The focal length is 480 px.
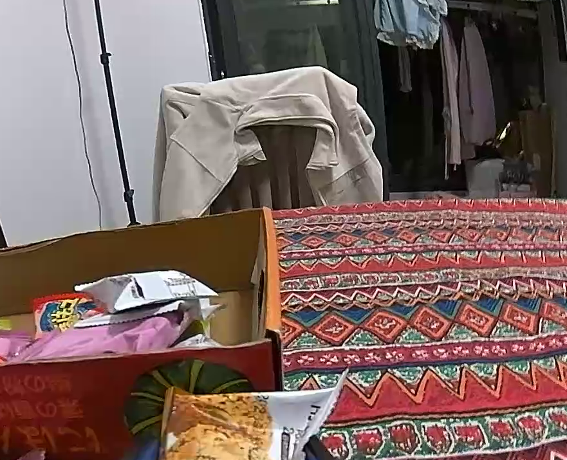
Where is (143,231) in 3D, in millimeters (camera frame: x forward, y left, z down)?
(390, 116, -1)

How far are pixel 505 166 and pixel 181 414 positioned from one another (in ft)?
12.760

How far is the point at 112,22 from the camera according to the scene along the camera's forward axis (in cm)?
167.7

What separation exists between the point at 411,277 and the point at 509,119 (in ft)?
11.757

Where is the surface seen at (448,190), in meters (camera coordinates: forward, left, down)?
(3.415, -1.217, -0.329)

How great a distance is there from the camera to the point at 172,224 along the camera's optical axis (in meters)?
0.390

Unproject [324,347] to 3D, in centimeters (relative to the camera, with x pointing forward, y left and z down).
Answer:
(30.7, -2.8, 7.6)

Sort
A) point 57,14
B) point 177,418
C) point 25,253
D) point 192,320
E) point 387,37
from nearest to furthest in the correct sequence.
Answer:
point 177,418 < point 192,320 < point 25,253 < point 57,14 < point 387,37

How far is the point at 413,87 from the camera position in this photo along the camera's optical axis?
10.019 feet

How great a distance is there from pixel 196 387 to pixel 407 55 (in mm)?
3146

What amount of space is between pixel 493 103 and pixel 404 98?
0.725m

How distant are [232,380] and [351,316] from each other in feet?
0.592

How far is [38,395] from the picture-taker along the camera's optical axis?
0.179 m

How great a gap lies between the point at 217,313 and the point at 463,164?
11.282 ft

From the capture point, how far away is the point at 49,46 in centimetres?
155.6

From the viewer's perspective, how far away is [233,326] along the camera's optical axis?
0.347m

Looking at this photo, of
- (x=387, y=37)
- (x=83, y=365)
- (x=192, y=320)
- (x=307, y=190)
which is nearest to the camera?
(x=83, y=365)

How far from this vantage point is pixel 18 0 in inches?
53.97

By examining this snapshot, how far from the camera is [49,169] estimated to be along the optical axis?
58.96 inches

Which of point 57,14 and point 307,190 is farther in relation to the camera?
point 57,14

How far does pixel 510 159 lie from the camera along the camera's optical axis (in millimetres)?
3545

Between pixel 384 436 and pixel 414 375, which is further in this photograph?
pixel 414 375
